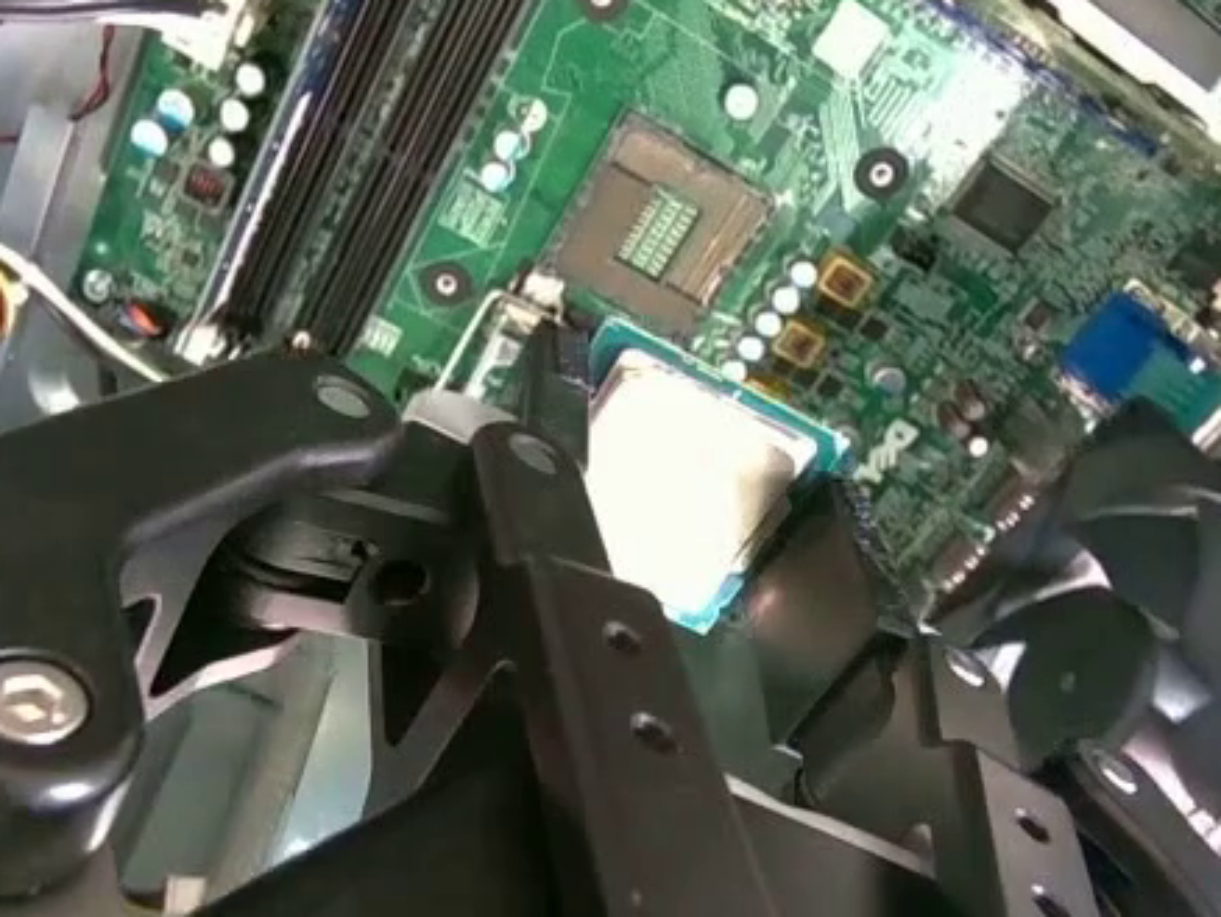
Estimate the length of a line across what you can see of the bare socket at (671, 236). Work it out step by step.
Physical size ≈ 3.9 cm
Opposite edges: (587, 189), (729, 268)
Size in pixels = sqrt((729 - 587)^2 + (268 - 189)^2) = 162 px
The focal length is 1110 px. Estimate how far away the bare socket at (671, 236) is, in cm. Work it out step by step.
Distance from the camera = focal length * physical size / size in pixels = 1110 * 3.9 / 162 = 26.7 cm
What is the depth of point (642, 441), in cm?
14.9
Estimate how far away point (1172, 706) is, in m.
0.194
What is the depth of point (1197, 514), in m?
0.212
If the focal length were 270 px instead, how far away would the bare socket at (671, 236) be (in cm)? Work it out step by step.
Distance from the camera = focal length * physical size / size in pixels = 270 * 3.9 / 162 = 6.5 cm
